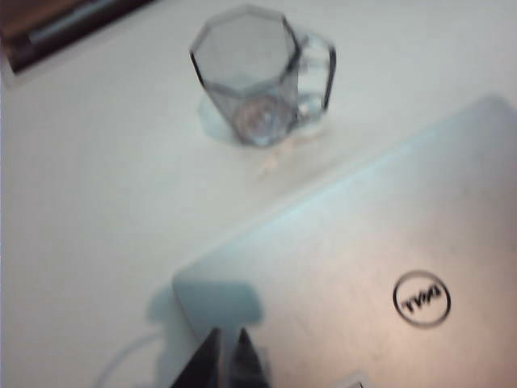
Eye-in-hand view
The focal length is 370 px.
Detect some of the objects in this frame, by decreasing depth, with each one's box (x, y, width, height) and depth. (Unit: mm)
1. clear glass mug: [191, 5, 145, 141], 287 mm
2. silver laptop: [174, 96, 343, 292], 280 mm

